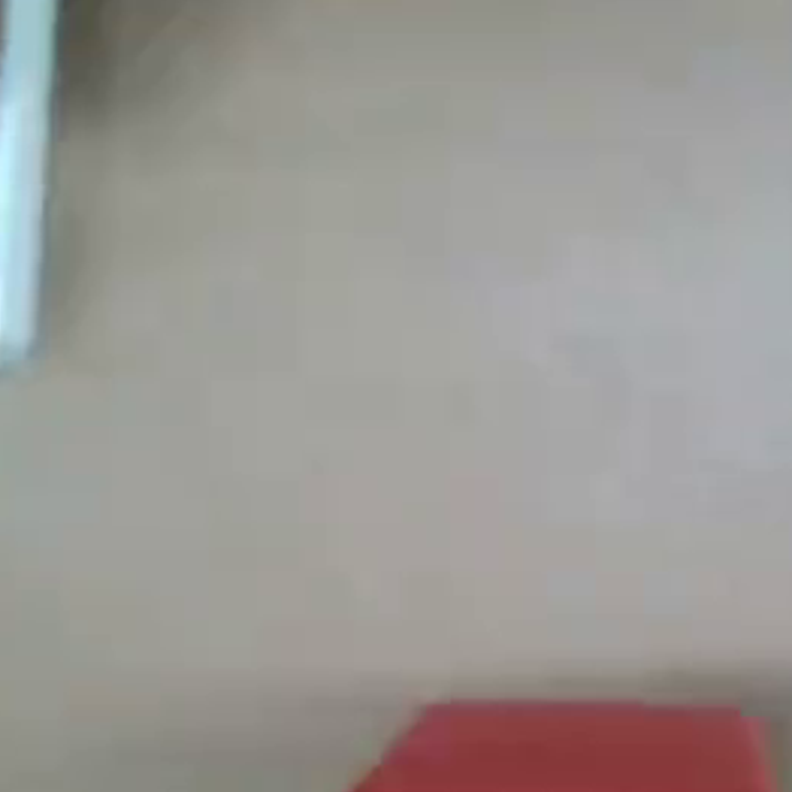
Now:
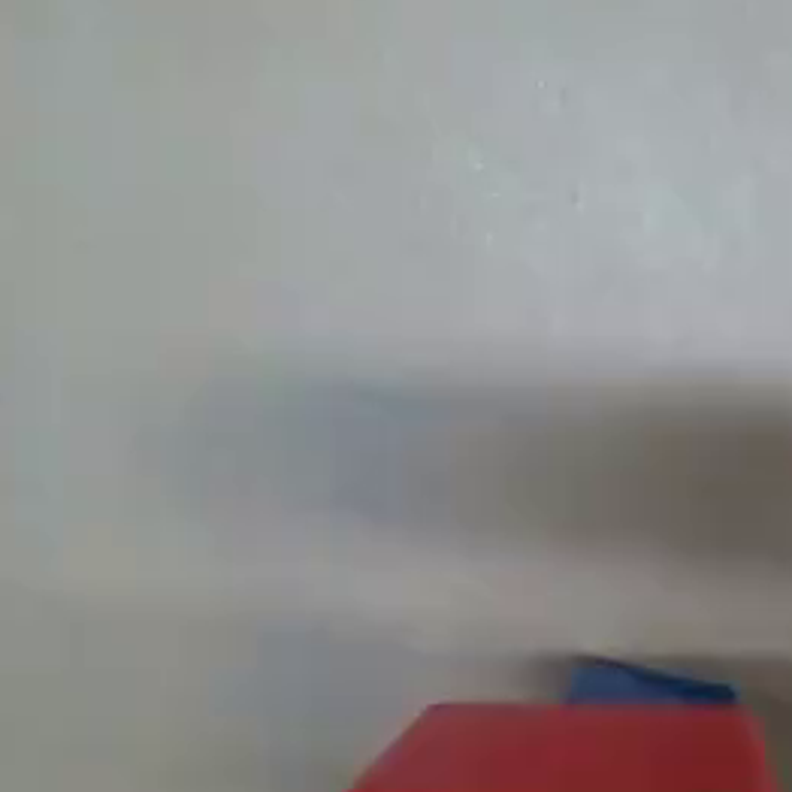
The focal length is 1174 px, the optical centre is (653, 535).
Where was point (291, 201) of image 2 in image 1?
out of view
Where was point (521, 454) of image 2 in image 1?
out of view
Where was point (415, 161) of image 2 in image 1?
out of view
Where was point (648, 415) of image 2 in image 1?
out of view
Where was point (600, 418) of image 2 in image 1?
out of view
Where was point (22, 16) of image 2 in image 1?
out of view
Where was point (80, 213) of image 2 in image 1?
out of view
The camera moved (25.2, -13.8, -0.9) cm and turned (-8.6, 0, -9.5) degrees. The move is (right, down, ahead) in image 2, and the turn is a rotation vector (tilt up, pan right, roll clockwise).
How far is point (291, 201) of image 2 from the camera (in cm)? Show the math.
Match in image 1: out of view, so can't triangulate
Depth ≈ 21.8 cm
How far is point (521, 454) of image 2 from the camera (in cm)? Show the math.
Match in image 1: out of view, so can't triangulate
Depth ≈ 22.2 cm
